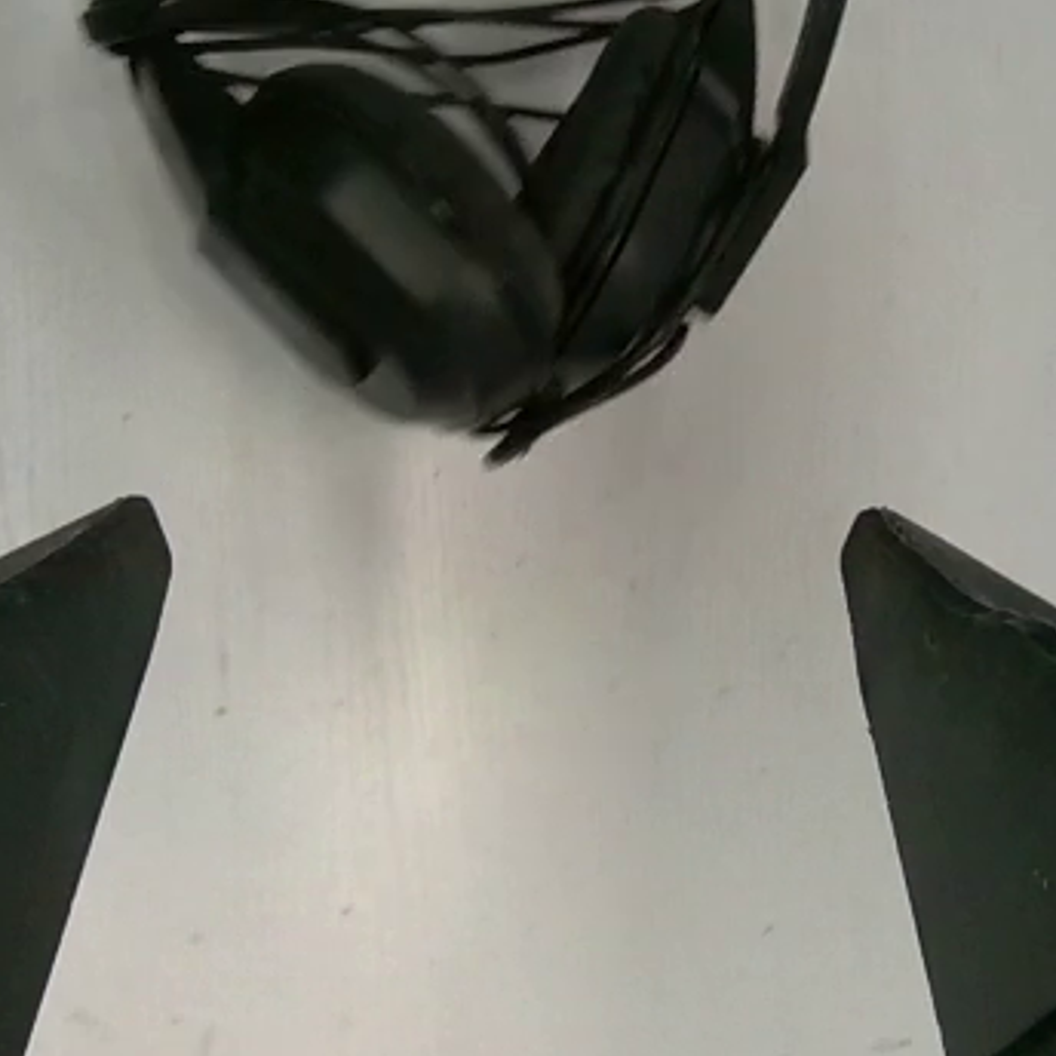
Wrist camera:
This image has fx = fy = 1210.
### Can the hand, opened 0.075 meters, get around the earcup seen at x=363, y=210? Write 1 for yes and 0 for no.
1

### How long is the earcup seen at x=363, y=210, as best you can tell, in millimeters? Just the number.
86

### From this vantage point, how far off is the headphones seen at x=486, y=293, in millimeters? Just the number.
250

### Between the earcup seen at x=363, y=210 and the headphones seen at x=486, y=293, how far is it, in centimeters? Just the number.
3.0

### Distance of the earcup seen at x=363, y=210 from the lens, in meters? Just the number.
0.247

